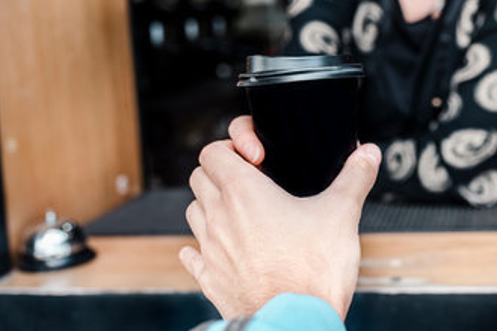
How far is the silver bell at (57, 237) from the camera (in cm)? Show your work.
Edge pixels: (19, 254), (95, 254)
Physical size ~ 11.4 cm
Size in the image = 95 - 19 = 76 px
Focal length ~ 730 px
Distance from the camera = focal length * physical size / size in the image = 730 * 11.4 / 76 = 109.5 cm
